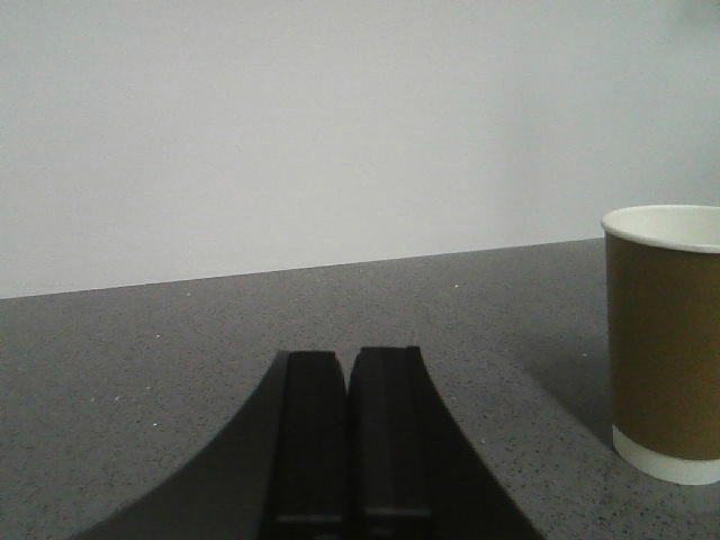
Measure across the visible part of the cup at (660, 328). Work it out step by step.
Real size ≈ 15.3 cm
Edge pixels: (660, 205), (660, 479)
Apparent size = 479 - 205 = 274 px
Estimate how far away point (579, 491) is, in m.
0.293
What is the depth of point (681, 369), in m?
0.275
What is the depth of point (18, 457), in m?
0.344
